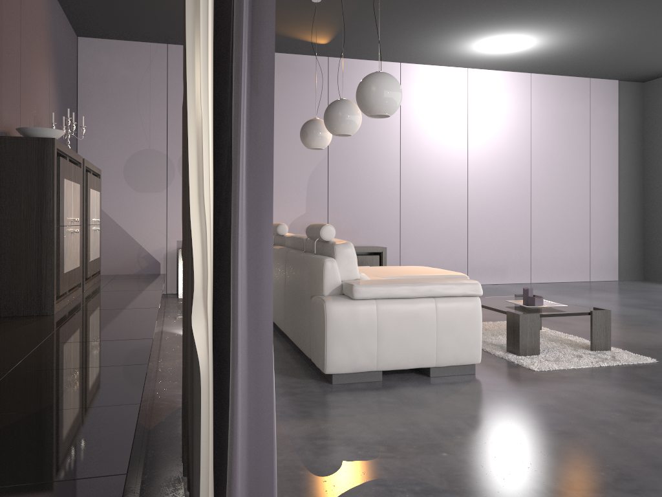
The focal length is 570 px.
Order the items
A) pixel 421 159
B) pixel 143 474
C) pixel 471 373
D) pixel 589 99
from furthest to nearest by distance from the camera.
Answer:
pixel 589 99, pixel 421 159, pixel 471 373, pixel 143 474

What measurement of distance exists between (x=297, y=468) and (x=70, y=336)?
144 centimetres

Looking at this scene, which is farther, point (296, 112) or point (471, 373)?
point (296, 112)

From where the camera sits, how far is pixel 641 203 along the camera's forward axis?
8.70 meters

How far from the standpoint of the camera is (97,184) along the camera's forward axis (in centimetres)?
526

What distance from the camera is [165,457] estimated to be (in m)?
2.11

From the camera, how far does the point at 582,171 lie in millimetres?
8407

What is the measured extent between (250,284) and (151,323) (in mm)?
1991

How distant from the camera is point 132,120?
6772 millimetres

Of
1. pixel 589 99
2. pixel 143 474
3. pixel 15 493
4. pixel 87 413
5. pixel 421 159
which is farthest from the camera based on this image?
pixel 589 99

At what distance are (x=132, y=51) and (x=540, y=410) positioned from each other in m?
6.02

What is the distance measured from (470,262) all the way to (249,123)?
22.7 feet

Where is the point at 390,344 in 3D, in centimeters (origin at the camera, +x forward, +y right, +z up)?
(310, 32, -67)

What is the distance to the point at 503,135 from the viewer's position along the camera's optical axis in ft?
26.5

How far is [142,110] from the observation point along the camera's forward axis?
268 inches

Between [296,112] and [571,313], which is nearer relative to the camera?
[571,313]

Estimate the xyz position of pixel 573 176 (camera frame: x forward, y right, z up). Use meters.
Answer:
(8.37, 3.55, 0.64)

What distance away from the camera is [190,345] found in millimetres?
1297

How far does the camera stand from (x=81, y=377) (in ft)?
6.83

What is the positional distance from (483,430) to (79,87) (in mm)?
6024

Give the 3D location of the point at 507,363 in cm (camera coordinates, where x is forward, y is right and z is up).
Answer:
(353, 109, -88)

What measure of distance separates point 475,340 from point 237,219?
2.25 metres

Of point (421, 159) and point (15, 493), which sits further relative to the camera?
point (421, 159)
